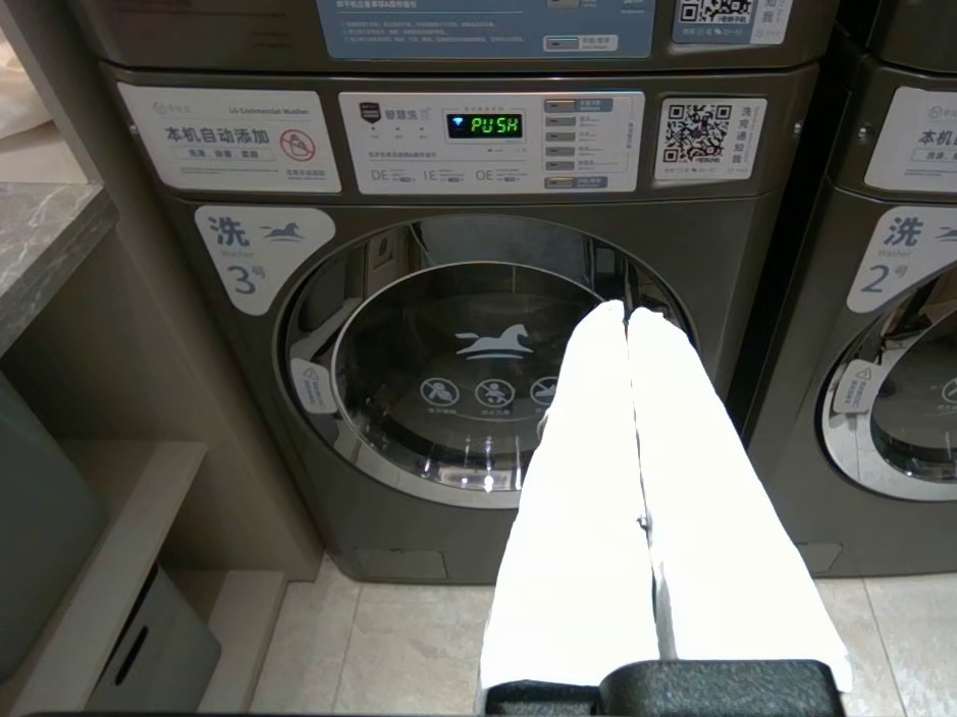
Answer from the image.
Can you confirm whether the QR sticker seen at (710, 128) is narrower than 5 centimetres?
no
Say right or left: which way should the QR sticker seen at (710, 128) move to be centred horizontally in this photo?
left
